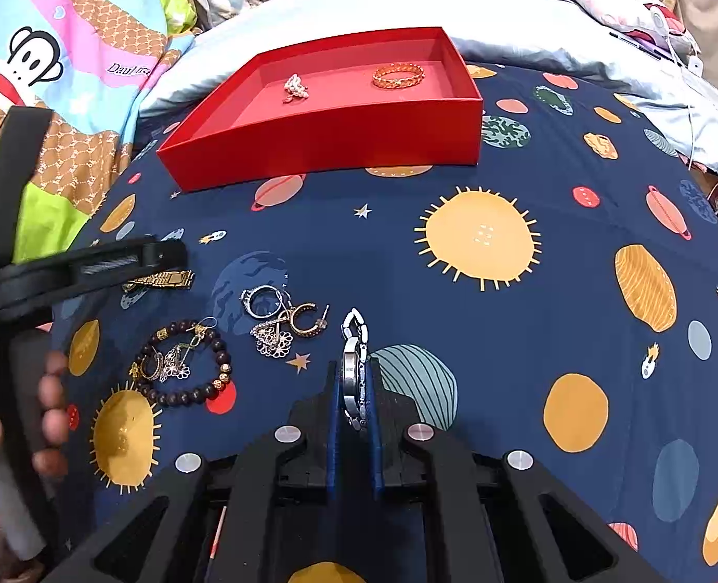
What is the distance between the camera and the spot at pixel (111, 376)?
0.161 m.
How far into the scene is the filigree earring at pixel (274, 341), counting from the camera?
0.155 m.
